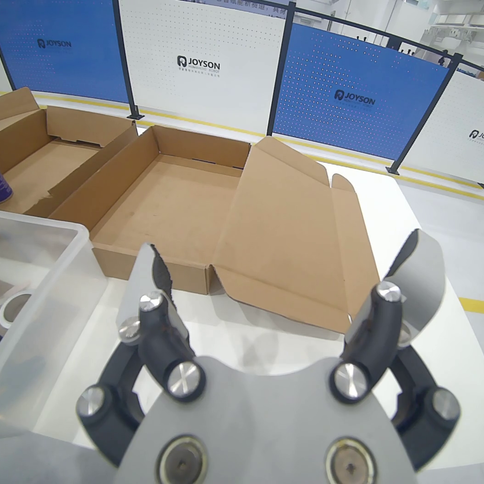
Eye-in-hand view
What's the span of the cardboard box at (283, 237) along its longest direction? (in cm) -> 48
